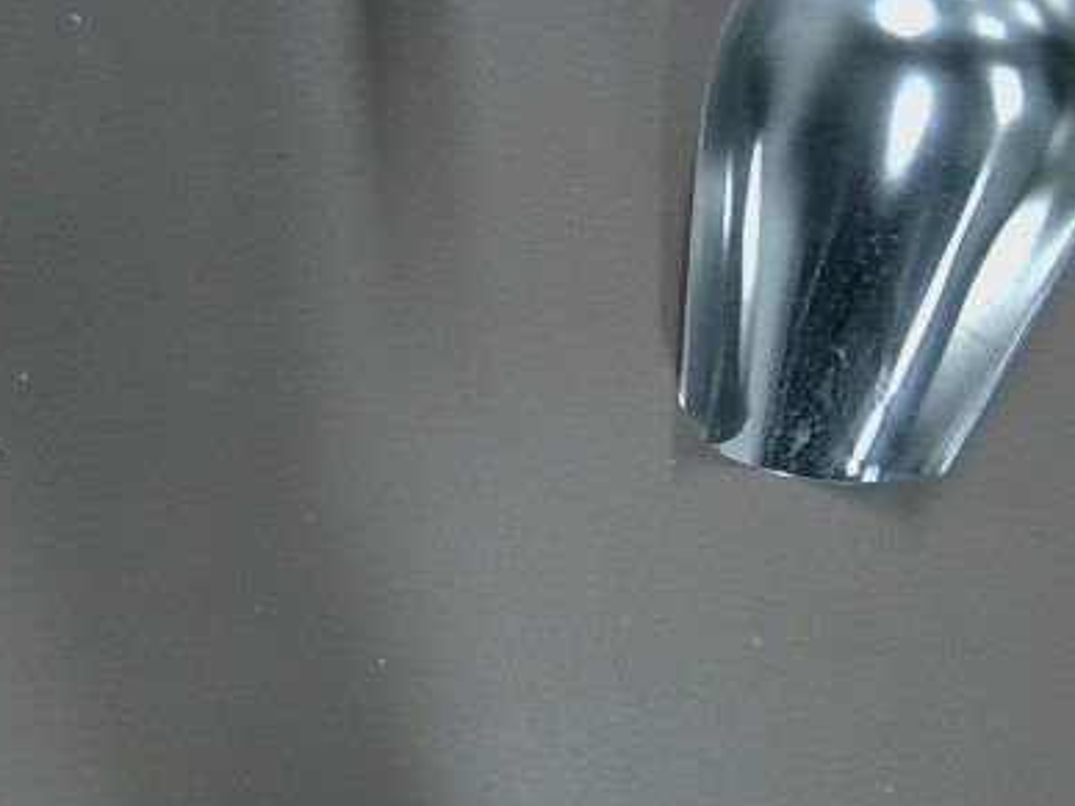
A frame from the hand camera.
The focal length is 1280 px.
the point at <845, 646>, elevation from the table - 0.0 centimeters
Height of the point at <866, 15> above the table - 3.5 centimeters
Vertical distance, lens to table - 34.0 centimeters
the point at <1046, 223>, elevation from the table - 3.1 centimeters
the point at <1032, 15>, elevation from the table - 4.0 centimeters
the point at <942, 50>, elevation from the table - 3.6 centimeters
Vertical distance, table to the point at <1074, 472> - 0.0 centimeters
